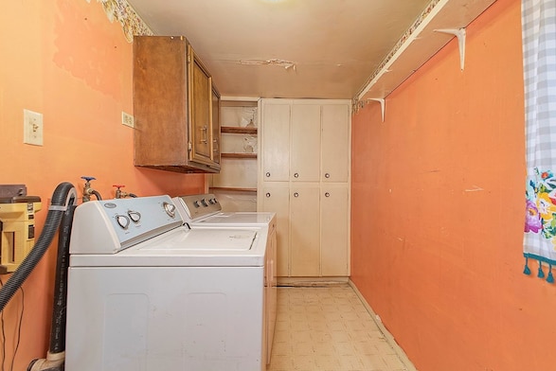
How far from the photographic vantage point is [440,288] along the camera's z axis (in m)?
1.33

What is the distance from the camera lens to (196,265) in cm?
95

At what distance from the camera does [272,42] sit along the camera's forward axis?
1.86m

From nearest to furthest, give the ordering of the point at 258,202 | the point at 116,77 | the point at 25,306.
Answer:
1. the point at 25,306
2. the point at 116,77
3. the point at 258,202

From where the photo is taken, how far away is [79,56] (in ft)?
3.79

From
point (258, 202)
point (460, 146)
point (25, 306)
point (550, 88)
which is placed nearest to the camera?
point (550, 88)

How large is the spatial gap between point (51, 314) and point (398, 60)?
6.58ft

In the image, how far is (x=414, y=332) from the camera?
5.24 ft

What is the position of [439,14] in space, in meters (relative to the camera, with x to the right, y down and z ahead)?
(0.69, -0.73, 1.09)

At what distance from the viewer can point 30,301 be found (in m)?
0.94

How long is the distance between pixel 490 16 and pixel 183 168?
1983mm

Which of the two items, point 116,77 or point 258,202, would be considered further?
point 258,202

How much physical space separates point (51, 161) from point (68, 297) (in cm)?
50

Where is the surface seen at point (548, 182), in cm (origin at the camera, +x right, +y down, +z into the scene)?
(76, -1, 71)

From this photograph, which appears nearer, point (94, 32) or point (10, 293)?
point (10, 293)

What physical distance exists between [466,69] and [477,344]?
1195 mm

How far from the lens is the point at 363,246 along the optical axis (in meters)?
2.65

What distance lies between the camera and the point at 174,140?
161 cm

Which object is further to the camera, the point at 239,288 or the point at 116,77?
the point at 116,77

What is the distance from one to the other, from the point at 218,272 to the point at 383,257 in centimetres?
161

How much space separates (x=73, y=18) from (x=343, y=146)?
260cm

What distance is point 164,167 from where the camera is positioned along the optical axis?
5.89 ft

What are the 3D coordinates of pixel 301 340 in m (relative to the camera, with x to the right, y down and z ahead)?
(0.19, 1.19, 2.00)
